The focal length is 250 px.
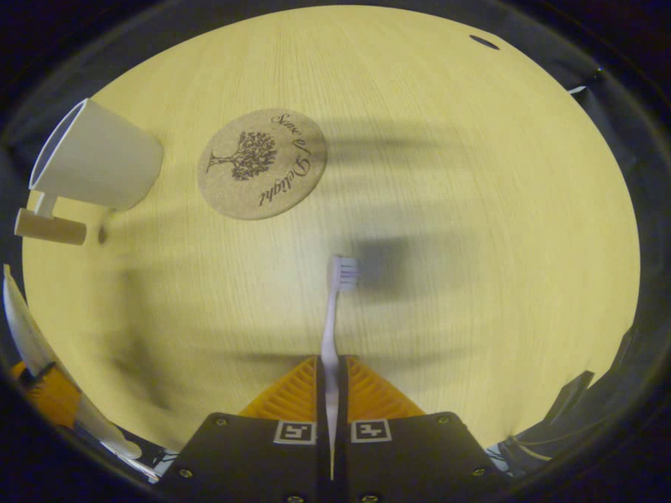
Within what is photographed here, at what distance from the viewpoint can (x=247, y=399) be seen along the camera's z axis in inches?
4.77

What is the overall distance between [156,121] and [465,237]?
0.26 metres

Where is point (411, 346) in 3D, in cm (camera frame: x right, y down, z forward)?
(4.3, 5.8, 12.3)

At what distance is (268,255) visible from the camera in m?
0.13

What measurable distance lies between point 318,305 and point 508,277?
11.7 centimetres

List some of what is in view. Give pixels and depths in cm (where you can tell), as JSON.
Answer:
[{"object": "toothpaste tube", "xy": [29, 335]}, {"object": "cup", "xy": [97, 165]}, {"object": "coaster", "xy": [263, 163], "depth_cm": 12.9}, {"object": "white toothbrush", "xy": [337, 276], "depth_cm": 12.3}]

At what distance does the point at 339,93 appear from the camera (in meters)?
0.14

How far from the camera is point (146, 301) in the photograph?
12.7cm

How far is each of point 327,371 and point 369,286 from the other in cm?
5.8

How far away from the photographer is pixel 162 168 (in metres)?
0.14

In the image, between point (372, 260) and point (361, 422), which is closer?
point (361, 422)

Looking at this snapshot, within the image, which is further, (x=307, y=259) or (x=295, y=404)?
(x=307, y=259)

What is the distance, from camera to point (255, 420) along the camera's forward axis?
63mm

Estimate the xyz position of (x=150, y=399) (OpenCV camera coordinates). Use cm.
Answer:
(-15.4, 13.4, 12.1)

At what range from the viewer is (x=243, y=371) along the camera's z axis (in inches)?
4.84

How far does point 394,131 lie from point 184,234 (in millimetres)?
146

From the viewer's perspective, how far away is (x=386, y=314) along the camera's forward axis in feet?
0.41
